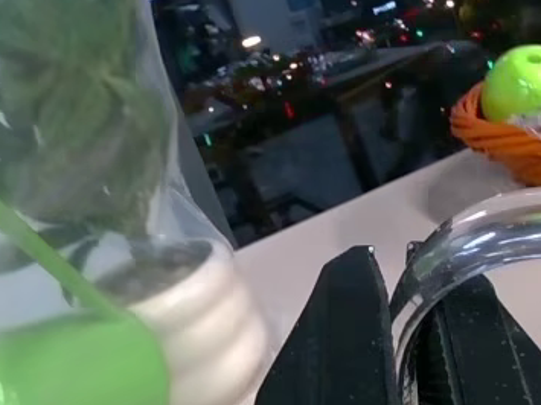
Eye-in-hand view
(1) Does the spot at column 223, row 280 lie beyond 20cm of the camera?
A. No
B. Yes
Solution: B. Yes
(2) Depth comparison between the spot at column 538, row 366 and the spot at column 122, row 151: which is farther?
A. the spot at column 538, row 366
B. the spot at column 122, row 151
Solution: B. the spot at column 122, row 151
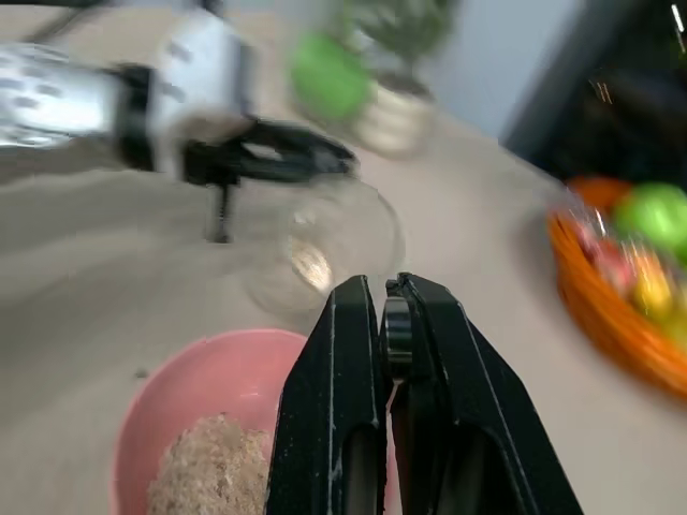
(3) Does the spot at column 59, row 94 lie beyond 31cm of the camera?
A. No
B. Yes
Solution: A. No
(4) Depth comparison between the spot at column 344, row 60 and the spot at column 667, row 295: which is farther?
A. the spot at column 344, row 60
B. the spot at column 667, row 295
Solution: A. the spot at column 344, row 60
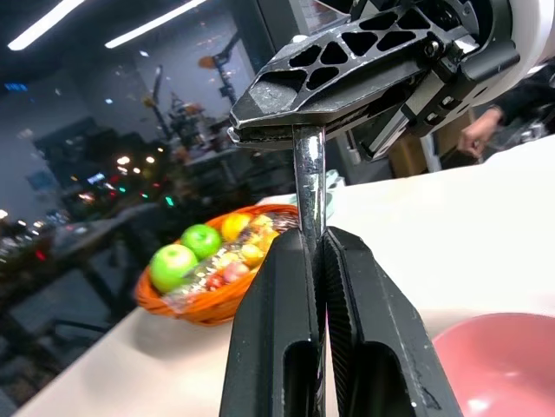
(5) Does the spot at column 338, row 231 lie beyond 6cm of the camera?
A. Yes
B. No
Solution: A. Yes
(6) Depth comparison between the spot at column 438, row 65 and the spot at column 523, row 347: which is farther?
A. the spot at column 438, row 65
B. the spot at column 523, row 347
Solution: B. the spot at column 523, row 347
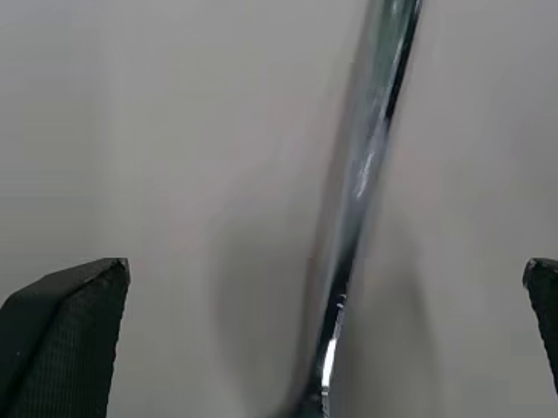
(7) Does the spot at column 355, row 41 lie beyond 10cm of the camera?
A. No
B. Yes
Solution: B. Yes
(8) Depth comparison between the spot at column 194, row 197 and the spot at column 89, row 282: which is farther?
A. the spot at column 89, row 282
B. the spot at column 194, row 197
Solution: B. the spot at column 194, row 197
